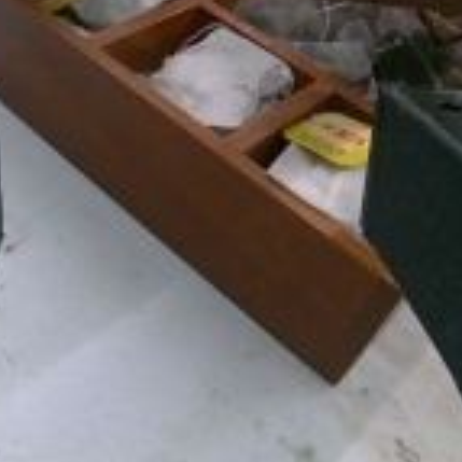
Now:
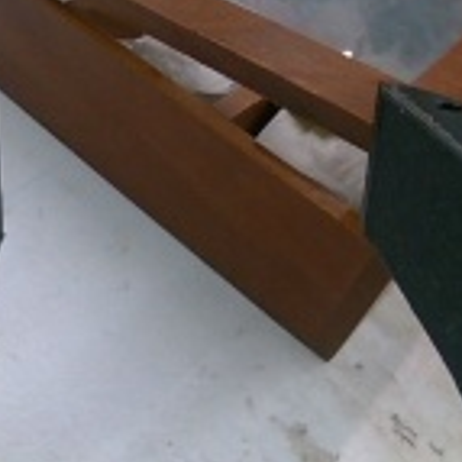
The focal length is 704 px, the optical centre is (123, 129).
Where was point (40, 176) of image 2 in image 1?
[59, 203]
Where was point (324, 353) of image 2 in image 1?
[330, 378]
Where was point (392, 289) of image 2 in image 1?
[397, 313]
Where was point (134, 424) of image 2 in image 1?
[148, 443]
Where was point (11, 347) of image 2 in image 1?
[31, 366]
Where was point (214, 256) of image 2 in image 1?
[225, 283]
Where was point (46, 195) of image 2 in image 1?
[65, 221]
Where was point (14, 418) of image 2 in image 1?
[34, 434]
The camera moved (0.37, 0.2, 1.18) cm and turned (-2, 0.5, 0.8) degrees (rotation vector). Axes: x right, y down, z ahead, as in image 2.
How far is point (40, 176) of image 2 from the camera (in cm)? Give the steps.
In image 1: (59, 203)
Lens distortion: small
Corrected for the turn = (59, 203) rotated by (2, -0.5, -0.8) degrees = (54, 179)
Shift in x = 54 - 40 = 14 px
Pixels from centre = 54 - 123 = -69 px
Depth = (focal length * move right - pixels from centre * move ahead) / shift = (704 * 0.37 - (-69) * 1.18) / 14 = (260.48 - (-81.42)) / 14 = 341.9 / 14 = 24.4 cm
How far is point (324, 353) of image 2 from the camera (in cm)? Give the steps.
In image 1: (330, 378)
Lens distortion: small
Corrected for the turn = (330, 378) rotated by (2, -0.5, -0.8) degrees = (324, 347)
Shift in y = 347 - 353 = -6 px, too small to triangulate
Estimated depth: about 20.9 cm
